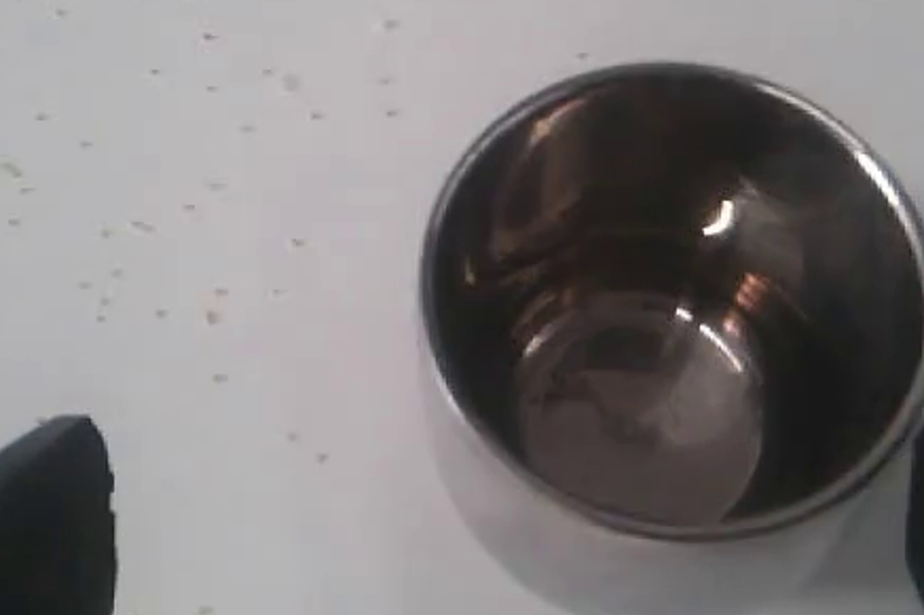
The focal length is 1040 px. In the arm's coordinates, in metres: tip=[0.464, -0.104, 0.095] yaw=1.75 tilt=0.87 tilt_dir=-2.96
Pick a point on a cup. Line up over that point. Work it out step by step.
Cup: pixel (679, 286)
Going straight down, the gripper lands at: (501, 611)
Error right in the image ≈ 0.036 m
Error up in the image ≈ 0.058 m
Image right, in the arm's axes = (cos(yaw), sin(yaw)) = (cos(1.75), sin(1.75)) = (-0.178, 0.984)
Image up, in the arm's axes = (-sin(yaw), cos(yaw)) = (-0.984, -0.178)
Move = error right * image right + error up * image up = 0.036 * (-0.178, 0.984) + 0.058 * (-0.984, -0.178) = (-0.063, 0.025) m
Target = tip + move = (0.464, -0.104) + (-0.063, 0.025) = (0.401, -0.079) m
Length of the move = sqrt((-0.063)^2 + 0.025^2) = 0.068 m
Lined up before moving (within 0.02 m)? 0.068 >= 0.02, so no
